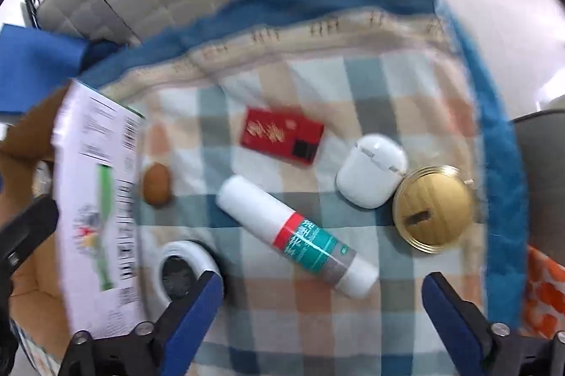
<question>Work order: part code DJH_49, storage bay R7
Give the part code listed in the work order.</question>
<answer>DJH_49</answer>
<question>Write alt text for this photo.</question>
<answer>Assorted small items, including a glue-stick-like tube and a round gold tin, lie on a checked cloth between dark gripper fingers.</answer>
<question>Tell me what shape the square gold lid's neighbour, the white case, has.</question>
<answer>The gold lid is round; the white case is a rounded rectangle.</answer>
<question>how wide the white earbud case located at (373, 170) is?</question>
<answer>1.6 inches</answer>
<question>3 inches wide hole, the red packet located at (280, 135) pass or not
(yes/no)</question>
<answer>Yes</answer>
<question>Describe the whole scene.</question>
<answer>Several small objects are spread out on a checked cloth with a blue border, including a white tube with a red and teal label, a red item, a white case and a round gold-coloured lid. A cardboard box stands on the left, near a small brown object and a round white and black item. Dark gripper fingers reach in from the lower corners.</answer>
